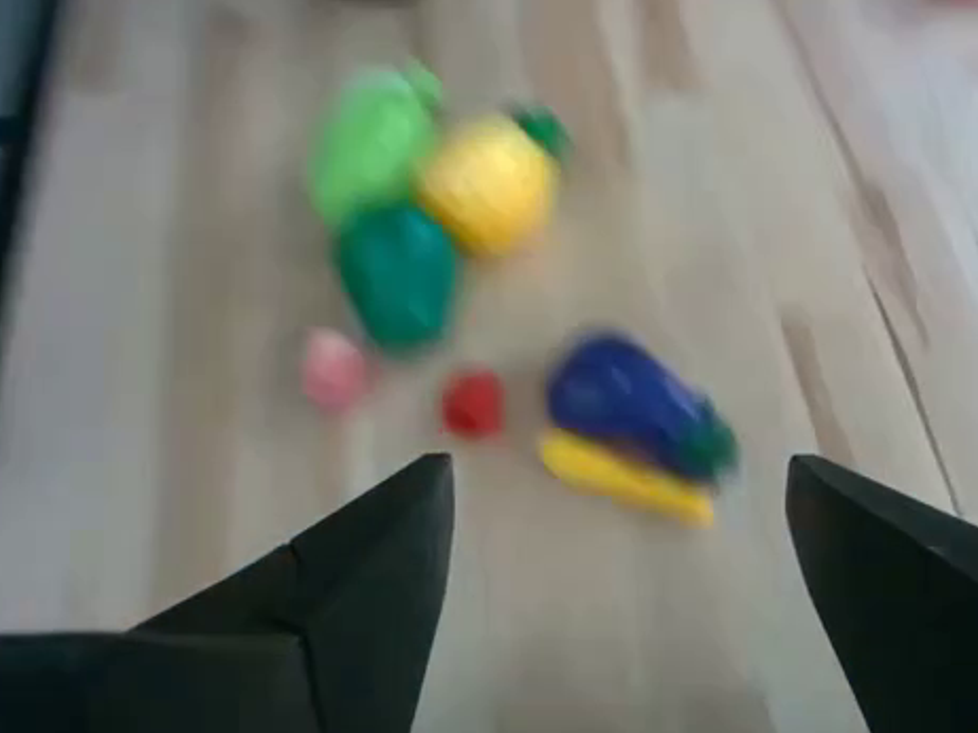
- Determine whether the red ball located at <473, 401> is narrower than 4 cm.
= yes
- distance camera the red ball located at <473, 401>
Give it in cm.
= 25.3
